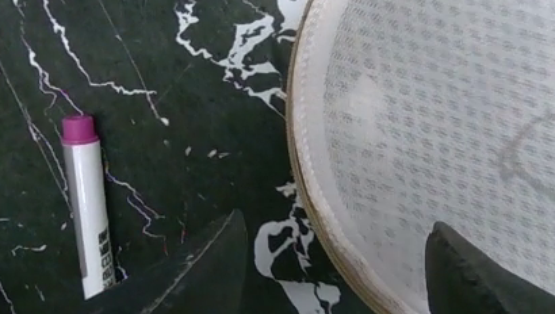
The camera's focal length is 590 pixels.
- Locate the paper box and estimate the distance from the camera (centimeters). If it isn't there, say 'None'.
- None
- Estimate the distance from the camera to pixel (x=381, y=127). I need it in centimeters.
- Roughly 16.9 centimeters.
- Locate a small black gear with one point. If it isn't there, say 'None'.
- None
- Give a pixel on the purple-capped marker, and its distance along the optical axis in centimeters. If it isn't there, say 'None'.
- (x=85, y=203), 18.9 centimeters
- Estimate depth: pixel (x=310, y=288). I need it in centimeters.
- The camera is 19.4 centimeters from pixel (x=310, y=288).
